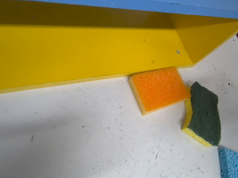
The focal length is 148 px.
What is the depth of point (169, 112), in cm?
28.8
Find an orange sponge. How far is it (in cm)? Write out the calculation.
Pixel: (160, 89)
Endpoints: (153, 70), (166, 106)
Size in pixels = sqrt((166 - 153)^2 + (106 - 70)^2) = 38 px
Actual size: about 7.1 cm
Distance from the camera = focal length * actual size / size in pixels = 148 * 7.1 / 38 = 27.7 cm
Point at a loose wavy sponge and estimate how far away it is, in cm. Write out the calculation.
Pixel: (204, 114)
Endpoints: (200, 143), (206, 88)
Size in pixels = sqrt((206 - 200)^2 + (143 - 88)^2) = 55 px
Actual size: about 11.4 cm
Distance from the camera = focal length * actual size / size in pixels = 148 * 11.4 / 55 = 30.7 cm
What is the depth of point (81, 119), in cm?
22.5
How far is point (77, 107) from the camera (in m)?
0.230
